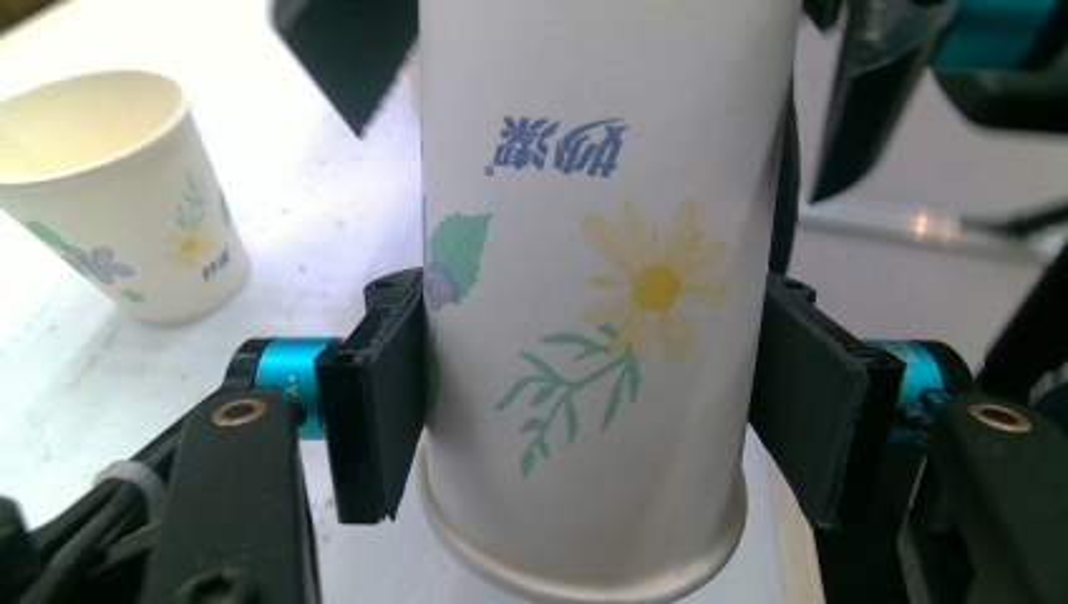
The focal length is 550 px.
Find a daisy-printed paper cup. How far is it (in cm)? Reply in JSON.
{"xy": [109, 184], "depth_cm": 17.3}
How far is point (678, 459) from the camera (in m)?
0.08
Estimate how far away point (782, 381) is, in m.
0.08
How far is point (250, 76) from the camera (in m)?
0.37
